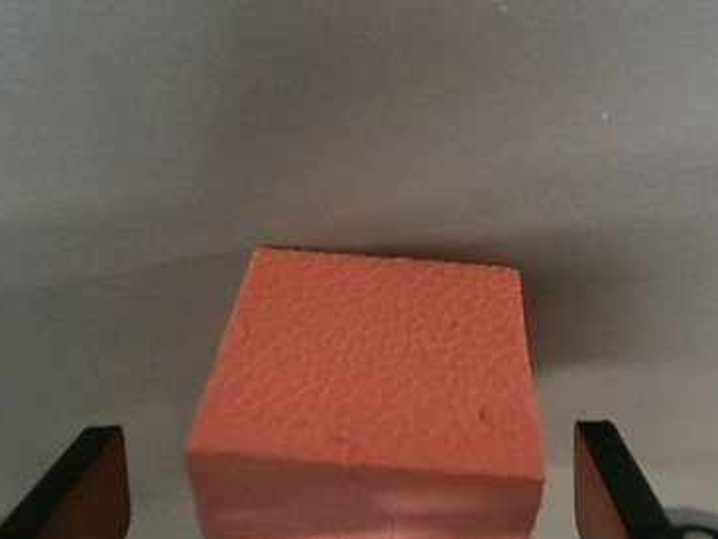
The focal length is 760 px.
Where is the block left-right relative to the gripper fingers, and how far?
=> right: 0.4 centimetres
Let me know the depth of the block.
=> 12.4 centimetres
